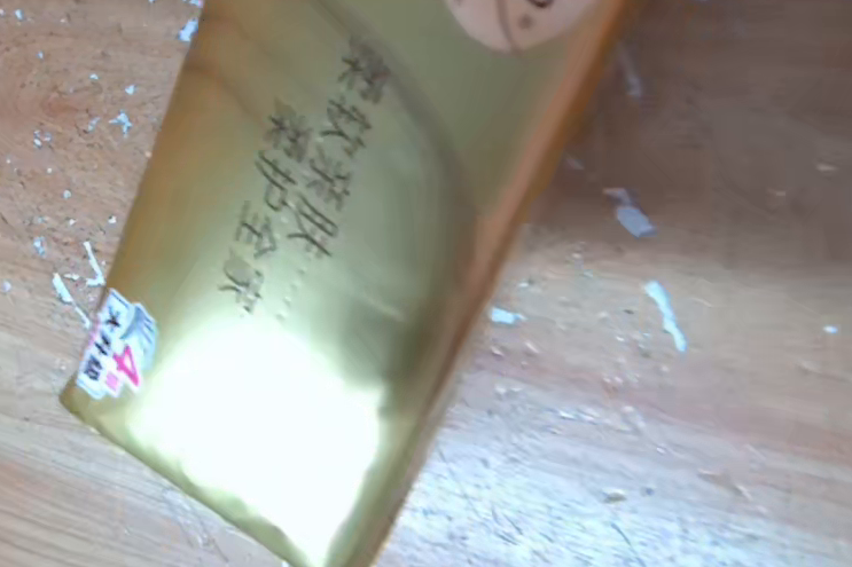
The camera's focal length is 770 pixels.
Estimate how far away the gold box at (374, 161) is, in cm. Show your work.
Actual size ≈ 8.2 cm
Edge pixels: (180, 71), (519, 228)
Size in the image = √((519 - 180)² + (228 - 71)²) = 374 px
Depth = focal length × actual size / size in the image = 770 × 8.2 / 374 = 16.9 cm
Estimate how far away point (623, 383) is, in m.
0.217
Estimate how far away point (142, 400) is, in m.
0.183
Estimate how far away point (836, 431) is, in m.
0.200
